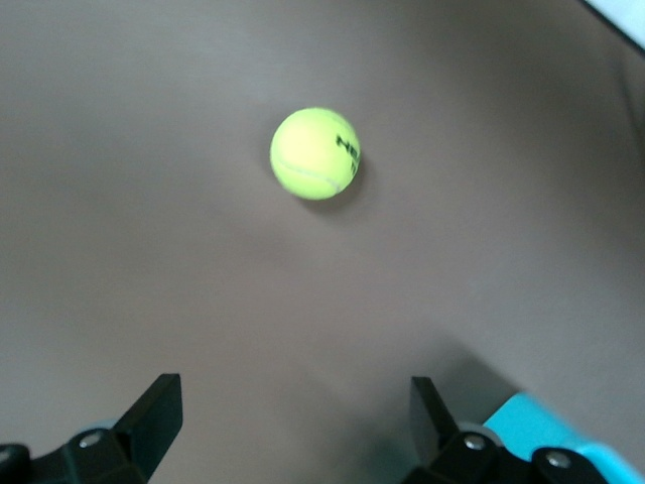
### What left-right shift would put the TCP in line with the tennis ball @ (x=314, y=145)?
Right by 0.5 centimeters.

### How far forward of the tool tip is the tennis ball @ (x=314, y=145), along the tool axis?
11.8 centimeters.

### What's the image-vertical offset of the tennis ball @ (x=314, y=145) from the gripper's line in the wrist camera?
Up by 11.4 centimeters.

